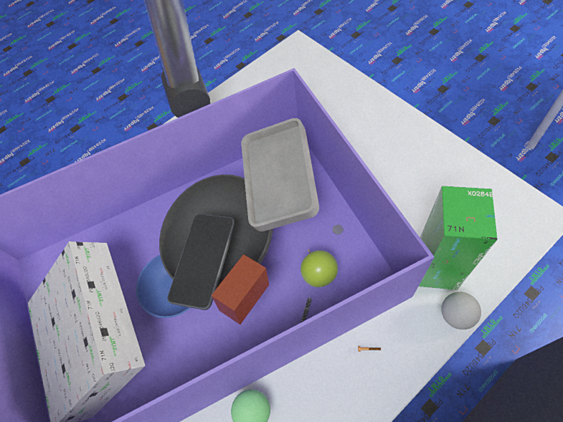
[request] Would you say the phone seen at (201,261) is behind the block seen at (241,289), depth-wise, from the camera's view? (Y/N)
[reply] Y
[request] what is distance of the box seen at (82,333) to the camera
[reply] approximately 0.591 m
[request] Depth reading at the ball seen at (250,409)?
[reply] approximately 0.602 m
